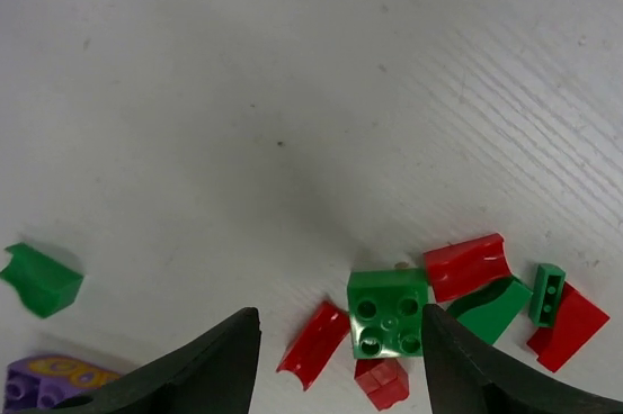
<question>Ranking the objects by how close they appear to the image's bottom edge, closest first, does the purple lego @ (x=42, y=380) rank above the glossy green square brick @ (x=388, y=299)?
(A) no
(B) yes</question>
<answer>B</answer>
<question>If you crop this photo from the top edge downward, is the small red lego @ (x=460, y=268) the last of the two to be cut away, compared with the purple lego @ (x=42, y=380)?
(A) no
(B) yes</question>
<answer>A</answer>
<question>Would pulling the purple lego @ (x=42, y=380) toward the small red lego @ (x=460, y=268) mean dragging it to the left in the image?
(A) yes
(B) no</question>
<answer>B</answer>
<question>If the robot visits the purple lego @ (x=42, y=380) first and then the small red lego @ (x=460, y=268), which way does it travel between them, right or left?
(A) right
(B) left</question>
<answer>A</answer>
